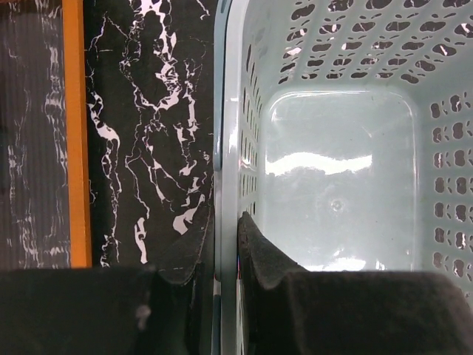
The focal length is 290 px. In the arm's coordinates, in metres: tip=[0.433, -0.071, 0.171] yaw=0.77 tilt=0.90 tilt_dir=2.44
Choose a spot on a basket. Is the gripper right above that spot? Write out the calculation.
Basket: at (355, 45)
Spot straight below the gripper: (227, 216)
Gap right in the picture ≈ 0.084 m
Gap up in the picture ≈ 0.117 m
Picture right, in the arm's axes = (cos(yaw), sin(yaw)) = (cos(0.77), sin(0.77)) = (0.718, 0.696)
Picture up, in the arm's axes = (-sin(yaw), cos(yaw)) = (-0.696, 0.718)
Move = gap right * picture right + gap up * picture up = 0.084 * (0.718, 0.696) + 0.117 * (-0.696, 0.718) = (-0.021, 0.142) m
Target = tip + move = (0.433, -0.071) + (-0.021, 0.142) = (0.412, 0.071) m
Distance to move = sqrt((-0.021)^2 + 0.142^2) = 0.144 m
Lined up (within 0.02 m)? 0.144 >= 0.02, so no
